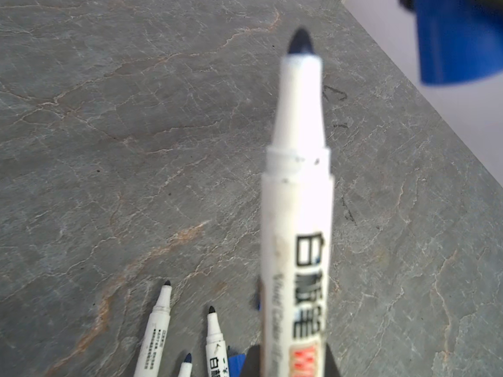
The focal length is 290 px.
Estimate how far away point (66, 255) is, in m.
0.21
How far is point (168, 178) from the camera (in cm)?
26.5
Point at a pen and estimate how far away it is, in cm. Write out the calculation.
Location: (300, 210)
Endpoints: (261, 243), (330, 246)
Size in pixels = √((330 - 261)² + (246 - 243)²) = 69 px
Actual size ≈ 1.3 cm
Distance = focal length · actual size / size in pixels = 290 · 1.3 / 69 = 5.5 cm
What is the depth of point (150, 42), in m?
0.35
